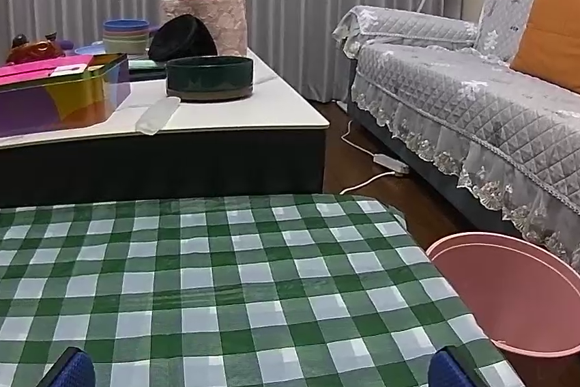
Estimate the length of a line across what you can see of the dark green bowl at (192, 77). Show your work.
True span ≈ 13.6 cm
Edge pixels: (166, 78), (252, 78)
Apparent span = 252 - 166 = 86 px
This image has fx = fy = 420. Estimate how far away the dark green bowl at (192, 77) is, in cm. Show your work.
Distance from the camera = focal length * true span / apparent span = 420 * 13.6 / 86 = 66.4 cm
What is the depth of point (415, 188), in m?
1.37
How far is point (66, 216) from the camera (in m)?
0.51
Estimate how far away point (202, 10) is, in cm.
93.1
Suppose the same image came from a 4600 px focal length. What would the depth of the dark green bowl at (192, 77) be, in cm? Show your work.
Distance from the camera = focal length * true span / apparent span = 4600 * 13.6 / 86 = 727.4 cm
